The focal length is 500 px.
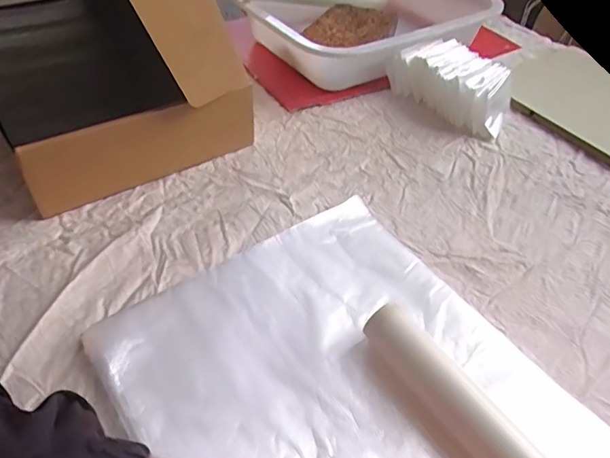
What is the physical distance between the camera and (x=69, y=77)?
0.576 meters

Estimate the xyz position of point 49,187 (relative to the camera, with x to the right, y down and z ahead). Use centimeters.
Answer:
(-25.7, -4.1, 50.6)

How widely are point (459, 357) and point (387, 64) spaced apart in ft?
1.432

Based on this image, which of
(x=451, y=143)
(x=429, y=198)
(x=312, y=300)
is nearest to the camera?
(x=312, y=300)

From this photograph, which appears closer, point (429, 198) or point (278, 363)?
point (278, 363)

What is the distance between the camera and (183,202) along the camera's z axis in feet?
1.802

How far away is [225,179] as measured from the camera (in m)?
0.579

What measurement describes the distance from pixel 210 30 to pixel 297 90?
0.216m

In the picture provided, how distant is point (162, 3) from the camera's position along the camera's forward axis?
0.463 m

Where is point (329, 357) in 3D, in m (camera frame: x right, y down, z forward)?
(0.020, 0.107, 0.420)

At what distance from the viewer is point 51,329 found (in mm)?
432

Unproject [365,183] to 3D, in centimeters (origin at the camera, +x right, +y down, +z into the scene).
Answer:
(7.1, -5.4, 59.4)

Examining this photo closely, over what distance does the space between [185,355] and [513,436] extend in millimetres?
265

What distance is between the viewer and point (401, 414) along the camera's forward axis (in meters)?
0.389

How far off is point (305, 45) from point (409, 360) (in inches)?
18.32

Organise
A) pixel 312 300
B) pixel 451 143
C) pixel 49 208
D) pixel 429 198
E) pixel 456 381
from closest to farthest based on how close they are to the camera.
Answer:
1. pixel 456 381
2. pixel 312 300
3. pixel 49 208
4. pixel 429 198
5. pixel 451 143

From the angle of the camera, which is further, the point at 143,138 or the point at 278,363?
the point at 143,138

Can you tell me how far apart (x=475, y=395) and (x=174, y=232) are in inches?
12.78

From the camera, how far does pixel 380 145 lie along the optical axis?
64.3cm

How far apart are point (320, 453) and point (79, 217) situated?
1.131 feet

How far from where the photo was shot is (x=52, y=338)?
1.403 feet

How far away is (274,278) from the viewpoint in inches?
18.42

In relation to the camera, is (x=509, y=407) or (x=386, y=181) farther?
(x=386, y=181)
